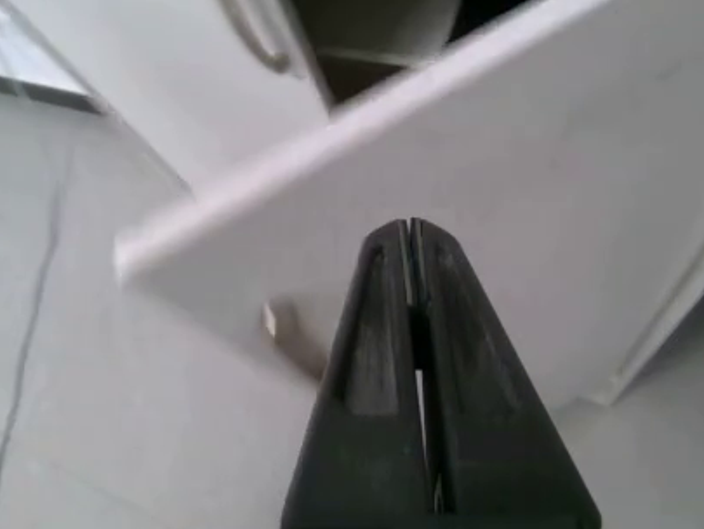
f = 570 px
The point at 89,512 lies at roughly 110.3 centimetres from the camera.
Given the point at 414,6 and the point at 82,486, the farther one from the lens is the point at 82,486.
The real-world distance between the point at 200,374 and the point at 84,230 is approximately 48.1 centimetres.
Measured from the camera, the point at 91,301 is 125.8 centimetres away.
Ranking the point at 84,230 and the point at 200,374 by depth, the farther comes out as the point at 84,230.
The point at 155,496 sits 107.3 centimetres from the camera.
